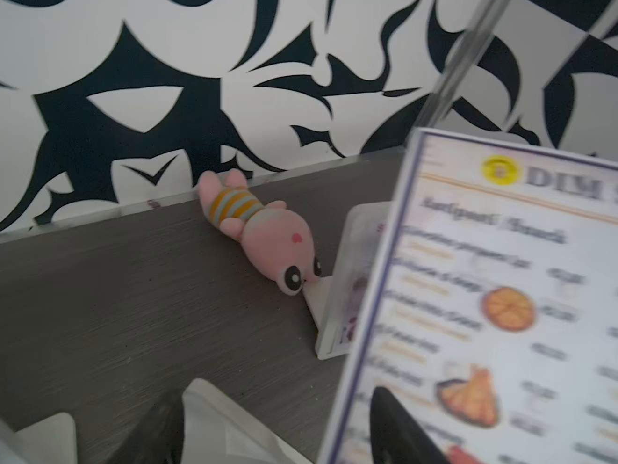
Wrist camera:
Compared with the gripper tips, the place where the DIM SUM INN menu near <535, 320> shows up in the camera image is higher.
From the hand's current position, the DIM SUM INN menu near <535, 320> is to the right.
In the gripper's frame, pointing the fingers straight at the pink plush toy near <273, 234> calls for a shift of 4 millimeters to the right and 106 millimeters down.
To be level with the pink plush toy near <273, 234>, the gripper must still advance 307 millimeters.
